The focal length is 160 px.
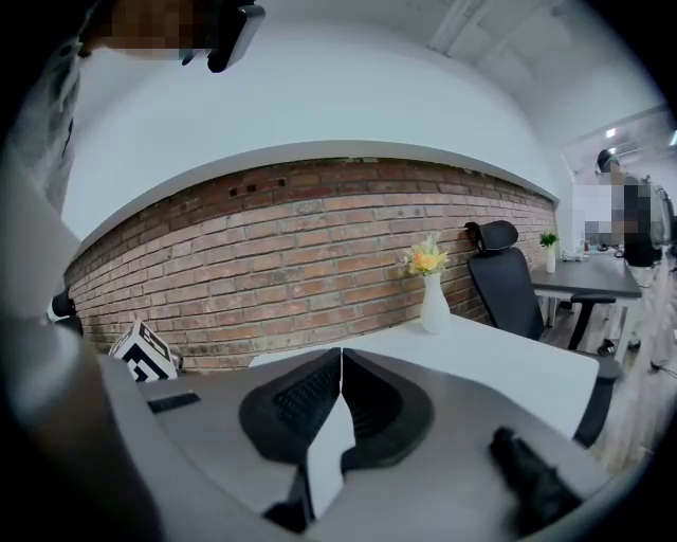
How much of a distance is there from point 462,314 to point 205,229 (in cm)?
121.4

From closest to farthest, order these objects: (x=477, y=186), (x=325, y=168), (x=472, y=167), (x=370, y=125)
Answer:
(x=370, y=125) → (x=325, y=168) → (x=472, y=167) → (x=477, y=186)

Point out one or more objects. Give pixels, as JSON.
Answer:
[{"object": "black office chair", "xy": [509, 281]}]

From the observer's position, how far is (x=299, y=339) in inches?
21.97

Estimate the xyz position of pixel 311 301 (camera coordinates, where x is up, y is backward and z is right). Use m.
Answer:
(-0.108, -0.564, -0.106)

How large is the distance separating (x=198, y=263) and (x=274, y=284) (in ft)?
1.062

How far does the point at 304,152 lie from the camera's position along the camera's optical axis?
46.8 centimetres

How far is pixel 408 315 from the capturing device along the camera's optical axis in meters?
0.627

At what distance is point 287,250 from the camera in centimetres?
55.0

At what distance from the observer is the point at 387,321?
2.008 feet

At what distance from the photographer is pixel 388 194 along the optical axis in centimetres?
60.8

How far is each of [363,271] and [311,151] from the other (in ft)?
1.528

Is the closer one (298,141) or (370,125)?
(298,141)

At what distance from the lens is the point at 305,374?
72 millimetres

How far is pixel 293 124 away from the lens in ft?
1.331

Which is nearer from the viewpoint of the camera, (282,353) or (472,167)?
(282,353)

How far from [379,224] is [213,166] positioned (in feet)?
2.085

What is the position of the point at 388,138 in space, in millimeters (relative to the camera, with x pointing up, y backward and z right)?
(468, -457, 168)
